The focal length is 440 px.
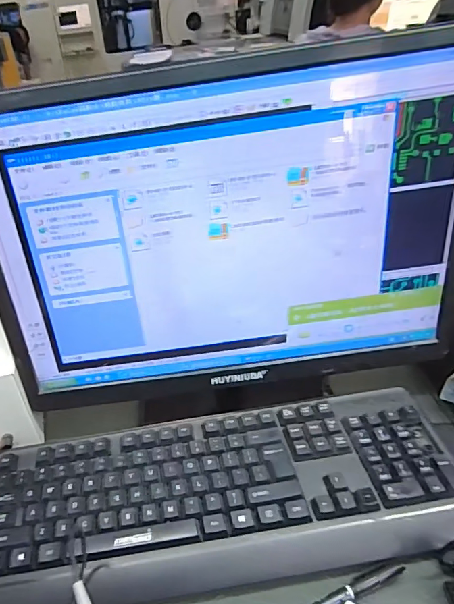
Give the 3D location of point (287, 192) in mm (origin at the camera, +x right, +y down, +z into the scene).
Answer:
(49, -93, 398)

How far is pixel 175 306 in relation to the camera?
42.0 cm

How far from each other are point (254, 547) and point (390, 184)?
329 millimetres

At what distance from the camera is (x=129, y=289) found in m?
0.407

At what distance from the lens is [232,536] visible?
0.362 metres

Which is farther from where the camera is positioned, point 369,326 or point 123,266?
point 369,326

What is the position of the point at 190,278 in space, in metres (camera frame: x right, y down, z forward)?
(-0.035, -0.021, 0.412)

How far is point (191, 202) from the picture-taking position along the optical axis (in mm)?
385

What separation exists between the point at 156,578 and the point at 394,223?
37.0cm

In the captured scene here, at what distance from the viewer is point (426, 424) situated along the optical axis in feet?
1.508

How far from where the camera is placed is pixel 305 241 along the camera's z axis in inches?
16.54

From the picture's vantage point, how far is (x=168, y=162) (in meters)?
0.369

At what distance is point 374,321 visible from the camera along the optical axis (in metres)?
0.459

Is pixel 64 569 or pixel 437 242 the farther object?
pixel 437 242

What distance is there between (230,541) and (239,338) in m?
0.184

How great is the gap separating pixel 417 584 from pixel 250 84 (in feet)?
1.366

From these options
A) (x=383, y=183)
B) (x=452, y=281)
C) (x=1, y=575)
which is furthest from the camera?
(x=452, y=281)

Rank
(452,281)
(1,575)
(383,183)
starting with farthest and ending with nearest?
(452,281) > (383,183) > (1,575)

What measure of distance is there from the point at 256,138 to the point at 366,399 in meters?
0.289

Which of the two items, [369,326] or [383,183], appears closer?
[383,183]

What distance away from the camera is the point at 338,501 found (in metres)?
0.386

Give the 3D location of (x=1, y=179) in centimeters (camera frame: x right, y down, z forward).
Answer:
(-18.8, -10.1, 35.3)
